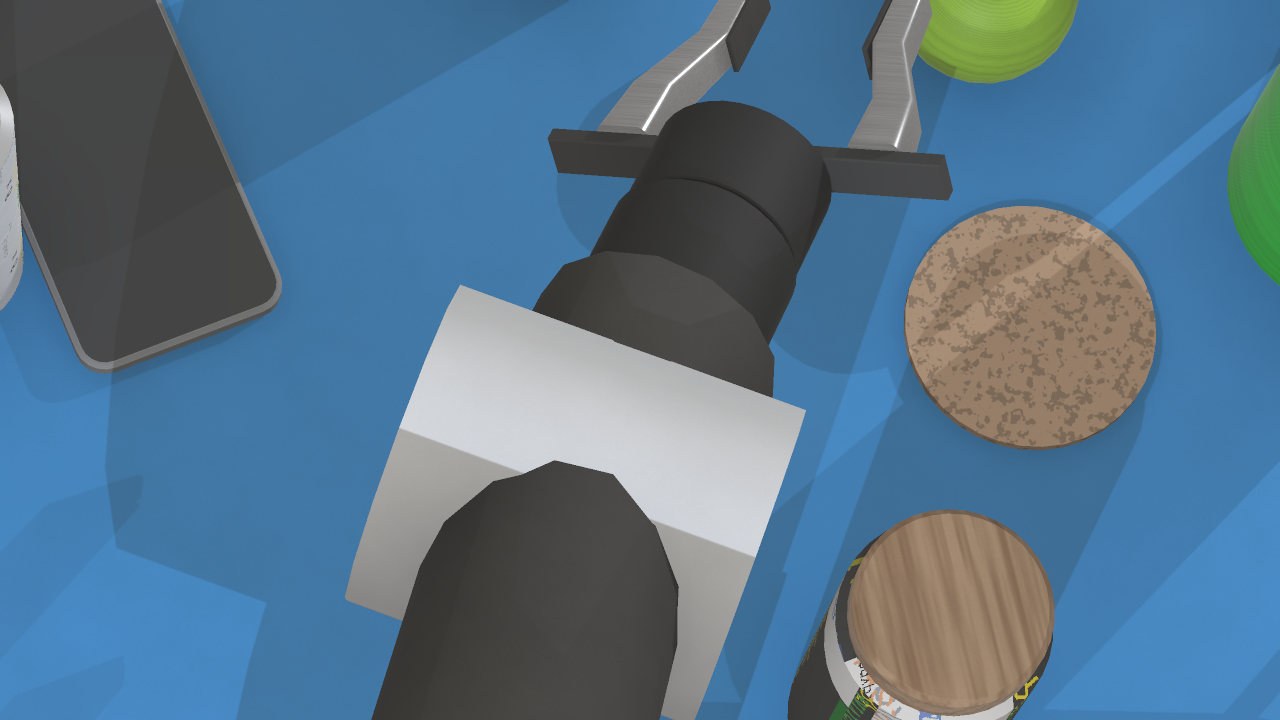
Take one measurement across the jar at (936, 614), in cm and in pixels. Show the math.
True size ≈ 7.2 cm
Edges: (825, 614), (1054, 614)
Apparent size = 1054 - 825 = 229 px
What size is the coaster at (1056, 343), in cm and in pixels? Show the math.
True size ≈ 8.6 cm
Edges: (921, 263), (1137, 392)
Apparent size = √((1137 - 921)² + (392 - 263)²) = 252 px
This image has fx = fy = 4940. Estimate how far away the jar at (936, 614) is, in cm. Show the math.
Distance from the camera = focal length · true size / apparent size = 4940 · 7.2 / 229 = 155.3 cm
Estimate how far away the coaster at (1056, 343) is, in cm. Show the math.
Distance from the camera = focal length · true size / apparent size = 4940 · 8.6 / 252 = 168.6 cm
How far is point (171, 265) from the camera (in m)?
1.670
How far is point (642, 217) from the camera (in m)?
1.502
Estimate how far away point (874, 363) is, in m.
1.692
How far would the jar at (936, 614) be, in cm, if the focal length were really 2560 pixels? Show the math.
Distance from the camera = focal length · true size / apparent size = 2560 · 7.2 / 229 = 80.5 cm
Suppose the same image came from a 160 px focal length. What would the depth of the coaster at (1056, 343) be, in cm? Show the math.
Distance from the camera = focal length · true size / apparent size = 160 · 8.6 / 252 = 5.5 cm
